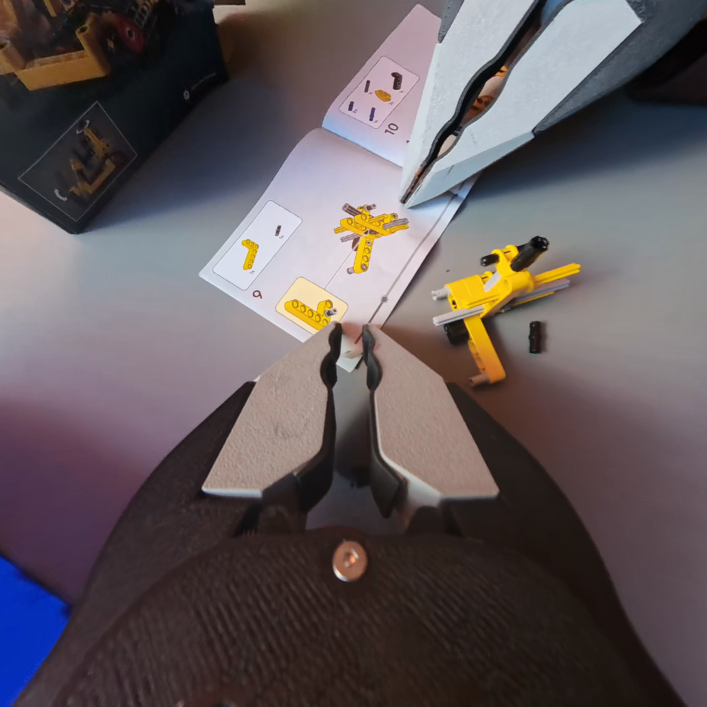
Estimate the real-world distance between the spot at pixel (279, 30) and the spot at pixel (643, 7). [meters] I'd say 0.214 meters.
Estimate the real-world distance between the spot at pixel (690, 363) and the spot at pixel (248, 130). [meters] I'd say 0.282 meters.
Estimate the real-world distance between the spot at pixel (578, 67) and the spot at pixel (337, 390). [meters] I'd say 0.167 meters.
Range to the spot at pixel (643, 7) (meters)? The spot at pixel (643, 7) sits about 0.105 meters away.
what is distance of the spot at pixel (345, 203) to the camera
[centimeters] 17.5 centimeters or so.
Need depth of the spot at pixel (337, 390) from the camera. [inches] I'd estimate 5.9 inches.
